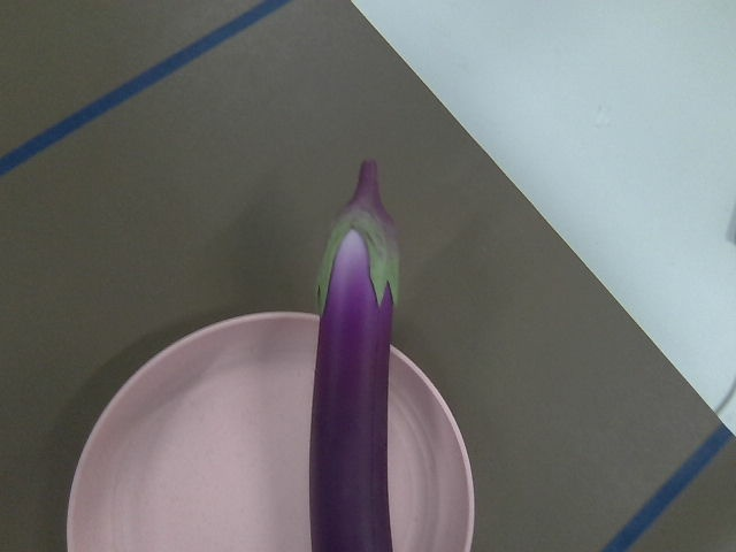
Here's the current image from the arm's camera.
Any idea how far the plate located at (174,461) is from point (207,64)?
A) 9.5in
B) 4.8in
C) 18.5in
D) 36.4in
A
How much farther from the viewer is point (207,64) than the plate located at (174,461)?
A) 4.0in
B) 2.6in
B
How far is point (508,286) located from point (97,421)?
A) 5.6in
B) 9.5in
B
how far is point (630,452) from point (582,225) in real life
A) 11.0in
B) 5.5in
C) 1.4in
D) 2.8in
B
